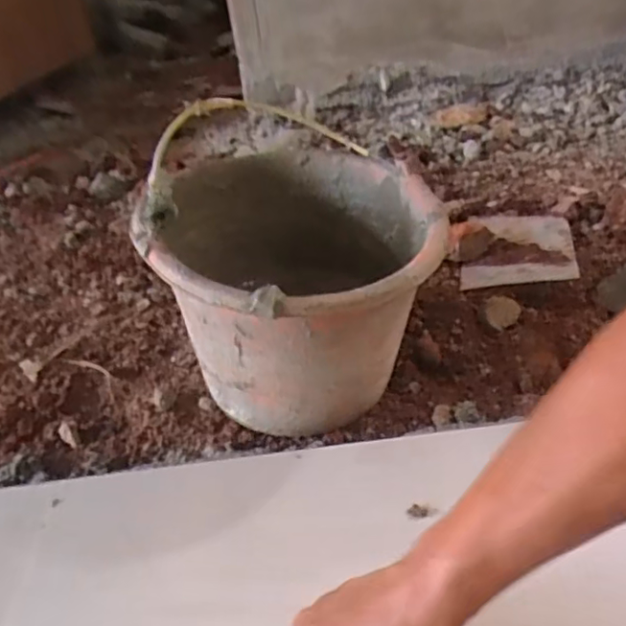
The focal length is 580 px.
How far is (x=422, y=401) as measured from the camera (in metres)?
0.585

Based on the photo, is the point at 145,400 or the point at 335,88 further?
the point at 335,88

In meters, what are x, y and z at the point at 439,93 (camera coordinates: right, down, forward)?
(0.264, -0.457, 1.210)

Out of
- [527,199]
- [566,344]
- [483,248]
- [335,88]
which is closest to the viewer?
[566,344]

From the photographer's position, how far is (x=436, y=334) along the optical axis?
2.079 feet

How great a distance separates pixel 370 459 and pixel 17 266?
703 mm

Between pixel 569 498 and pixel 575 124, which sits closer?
pixel 569 498

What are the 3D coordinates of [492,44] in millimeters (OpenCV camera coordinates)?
(368, -551, 1189)

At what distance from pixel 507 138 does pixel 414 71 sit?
0.900 ft

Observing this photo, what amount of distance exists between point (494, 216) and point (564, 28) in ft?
2.041

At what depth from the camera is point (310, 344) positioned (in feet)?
1.451

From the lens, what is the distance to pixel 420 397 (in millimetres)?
592

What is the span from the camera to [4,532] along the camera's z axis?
0.483 metres

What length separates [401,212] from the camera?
55.6 centimetres

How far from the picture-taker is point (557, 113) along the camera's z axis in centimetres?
114.6

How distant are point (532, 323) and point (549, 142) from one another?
0.567 m

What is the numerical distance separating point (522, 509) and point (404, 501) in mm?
182

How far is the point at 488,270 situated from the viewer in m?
0.725

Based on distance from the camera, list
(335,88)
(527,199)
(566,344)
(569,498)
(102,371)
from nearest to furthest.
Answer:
(569,498), (566,344), (102,371), (527,199), (335,88)

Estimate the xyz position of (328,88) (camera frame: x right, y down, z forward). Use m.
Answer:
(0.034, -0.488, 1.272)

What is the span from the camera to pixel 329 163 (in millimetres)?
607

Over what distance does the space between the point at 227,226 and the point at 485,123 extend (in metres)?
0.711

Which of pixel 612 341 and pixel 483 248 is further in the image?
pixel 483 248
